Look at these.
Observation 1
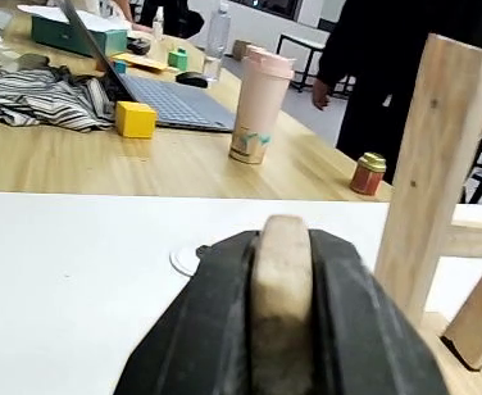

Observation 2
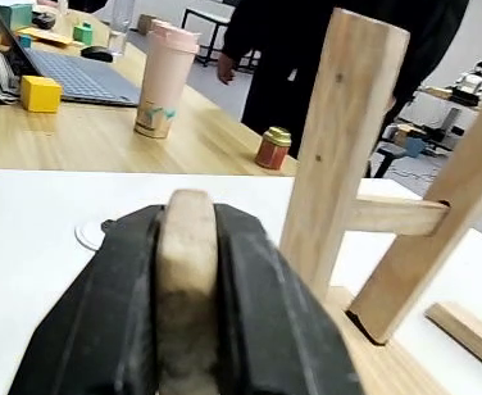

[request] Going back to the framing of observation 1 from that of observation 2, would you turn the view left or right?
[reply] left
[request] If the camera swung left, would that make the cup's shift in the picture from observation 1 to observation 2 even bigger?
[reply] no
